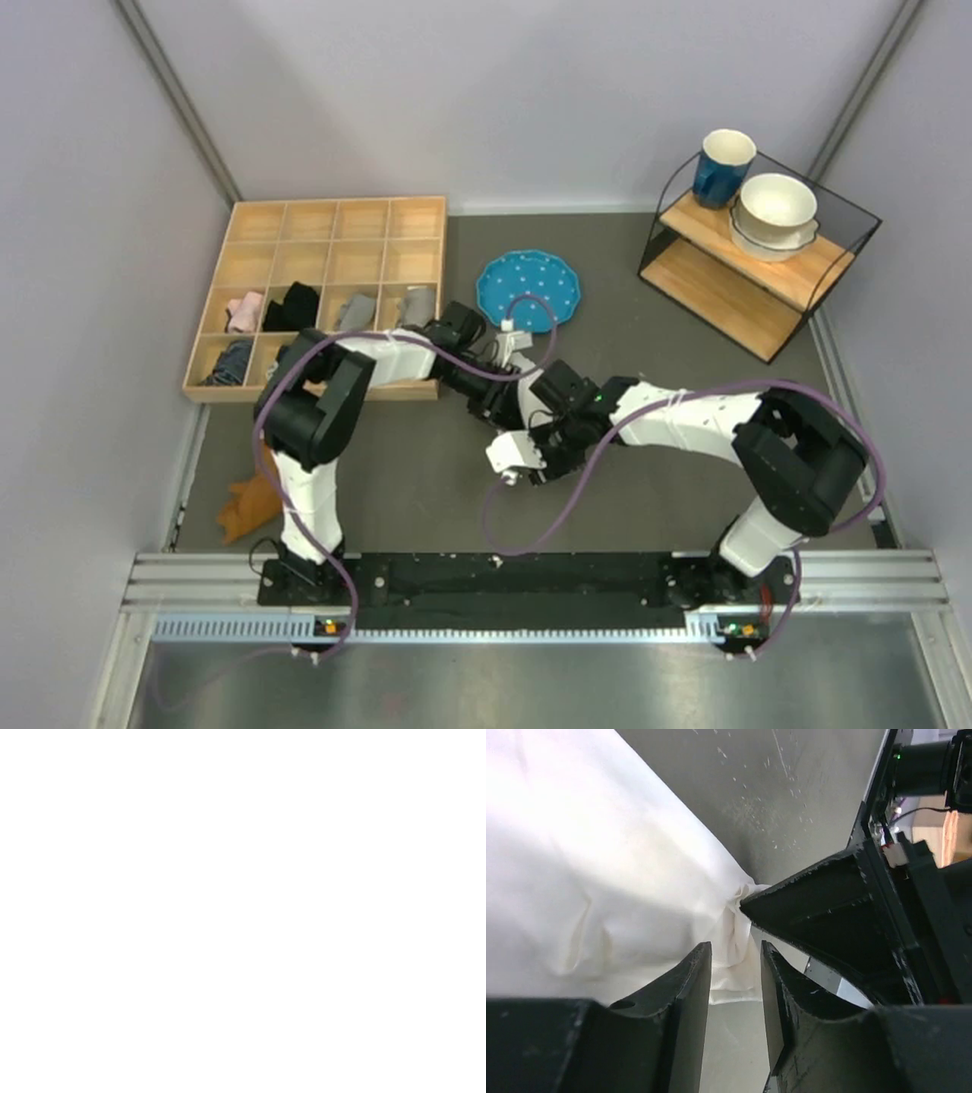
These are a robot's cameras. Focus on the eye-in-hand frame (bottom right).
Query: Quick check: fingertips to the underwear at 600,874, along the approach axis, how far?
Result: 0.6 centimeters
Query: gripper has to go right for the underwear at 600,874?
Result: no
